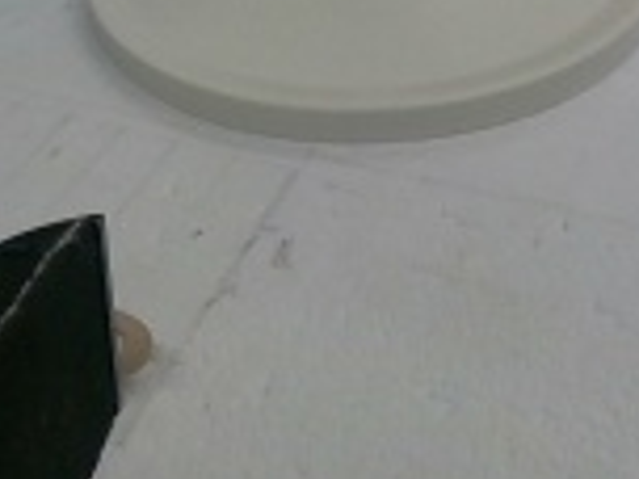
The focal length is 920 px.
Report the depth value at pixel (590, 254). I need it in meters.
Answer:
Roughly 0.23 m
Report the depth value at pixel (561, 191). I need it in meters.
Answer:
Roughly 0.24 m
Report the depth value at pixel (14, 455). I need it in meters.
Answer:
Roughly 0.08 m
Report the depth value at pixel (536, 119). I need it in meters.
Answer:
Roughly 0.27 m
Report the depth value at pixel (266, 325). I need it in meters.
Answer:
Roughly 0.22 m
